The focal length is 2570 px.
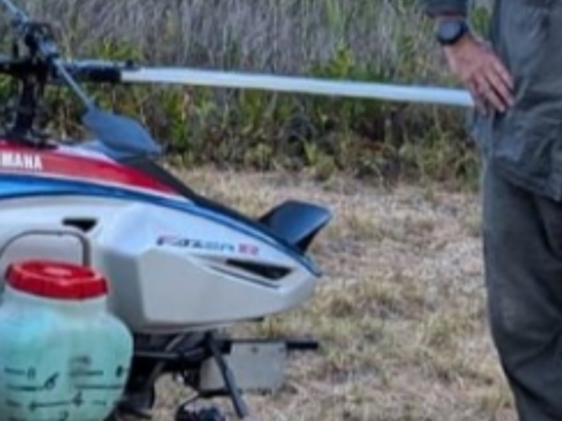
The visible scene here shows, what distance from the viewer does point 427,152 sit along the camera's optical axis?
10.1 meters

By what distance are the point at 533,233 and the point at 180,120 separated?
4.98 m

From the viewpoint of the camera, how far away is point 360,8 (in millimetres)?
11959

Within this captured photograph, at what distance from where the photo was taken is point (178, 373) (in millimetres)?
5287

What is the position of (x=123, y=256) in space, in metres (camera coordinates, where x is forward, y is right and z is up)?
(4.96, -0.31, -0.09)

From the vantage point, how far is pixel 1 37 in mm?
10852

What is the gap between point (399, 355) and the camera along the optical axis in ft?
23.9

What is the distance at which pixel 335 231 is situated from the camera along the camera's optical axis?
8.93 m

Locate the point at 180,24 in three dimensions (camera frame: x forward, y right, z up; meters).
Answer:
(11.10, -0.43, 0.81)

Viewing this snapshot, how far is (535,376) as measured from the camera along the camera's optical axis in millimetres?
5195

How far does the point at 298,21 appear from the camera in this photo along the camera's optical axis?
11.4 m

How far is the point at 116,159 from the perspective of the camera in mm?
5079

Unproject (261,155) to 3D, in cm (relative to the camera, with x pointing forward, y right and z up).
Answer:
(997, -8, 21)
